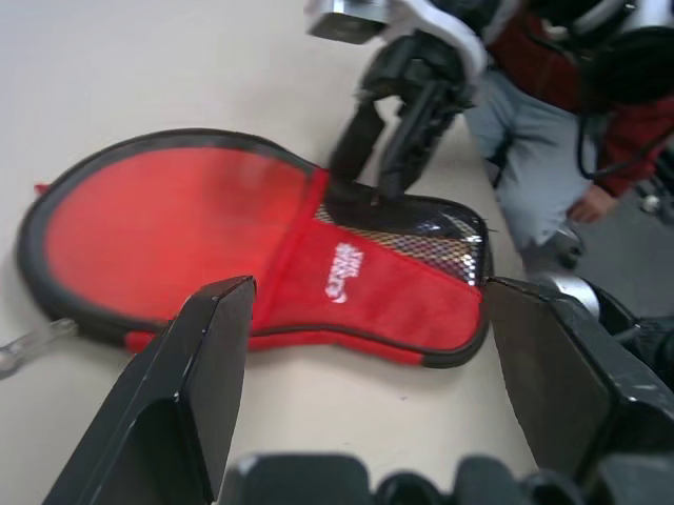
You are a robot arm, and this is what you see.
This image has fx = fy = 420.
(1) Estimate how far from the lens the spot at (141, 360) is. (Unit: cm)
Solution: around 6.5 cm
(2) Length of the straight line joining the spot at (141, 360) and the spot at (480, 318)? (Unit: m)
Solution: around 0.192 m
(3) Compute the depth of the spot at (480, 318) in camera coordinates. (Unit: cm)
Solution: around 22.2 cm
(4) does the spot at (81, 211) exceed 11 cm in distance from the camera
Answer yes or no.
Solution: yes
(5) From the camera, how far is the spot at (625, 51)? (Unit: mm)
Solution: around 248 mm
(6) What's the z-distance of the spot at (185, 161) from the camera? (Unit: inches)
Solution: around 11.1 in
